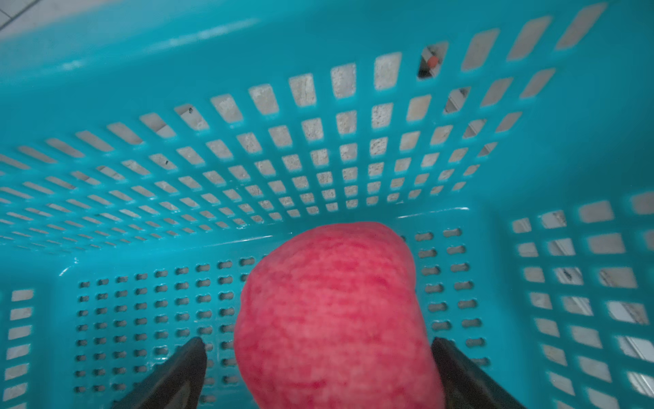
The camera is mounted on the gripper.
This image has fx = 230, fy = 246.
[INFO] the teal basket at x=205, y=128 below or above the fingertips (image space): above
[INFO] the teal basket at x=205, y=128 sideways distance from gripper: 3.5 centimeters left
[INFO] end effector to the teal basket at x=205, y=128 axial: 0.9 centimeters
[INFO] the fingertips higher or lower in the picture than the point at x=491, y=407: higher
